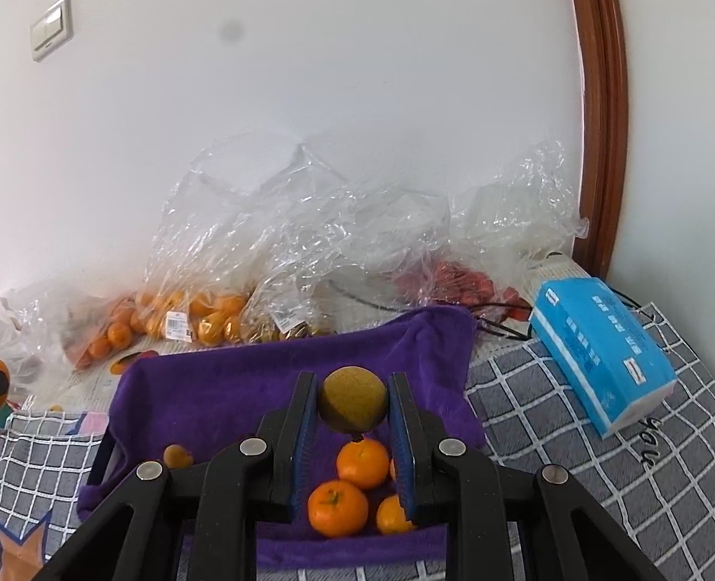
Question: How much distance lies between the blue tissue pack at pixel <602, 356> and pixel <389, 3>, point to point? No need to be exact. Spell it out.
Answer: forty-five centimetres

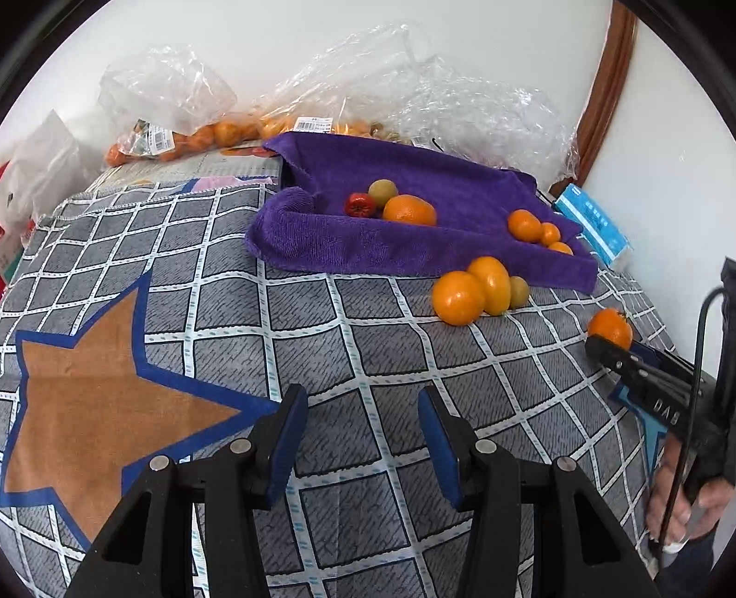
Question: How much distance lies between the checked bedcover at pixel <368, 437> and pixel <351, 342>, point to point? No need to be exact. Spell it out.
Answer: five centimetres

